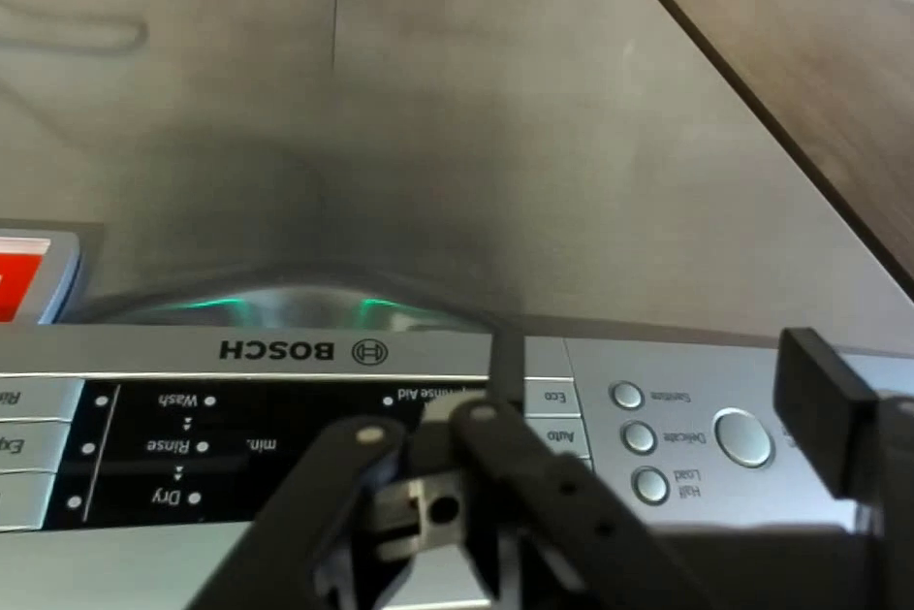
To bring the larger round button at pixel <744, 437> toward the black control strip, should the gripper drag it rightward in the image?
no

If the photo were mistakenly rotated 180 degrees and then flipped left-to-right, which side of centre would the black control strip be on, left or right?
left

